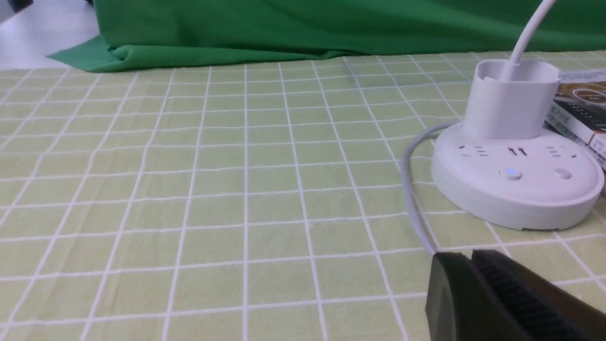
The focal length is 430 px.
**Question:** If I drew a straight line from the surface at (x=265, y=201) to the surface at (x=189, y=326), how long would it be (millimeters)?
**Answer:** 126mm

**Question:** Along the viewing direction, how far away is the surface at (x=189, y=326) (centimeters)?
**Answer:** 26.2cm

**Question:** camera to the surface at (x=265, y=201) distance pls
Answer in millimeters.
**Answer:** 359mm

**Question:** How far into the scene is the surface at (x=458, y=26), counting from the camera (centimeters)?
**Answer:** 60.7cm

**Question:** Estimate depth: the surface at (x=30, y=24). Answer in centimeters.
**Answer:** 74.7cm

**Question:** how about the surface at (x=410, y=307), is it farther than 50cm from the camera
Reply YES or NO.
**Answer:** NO

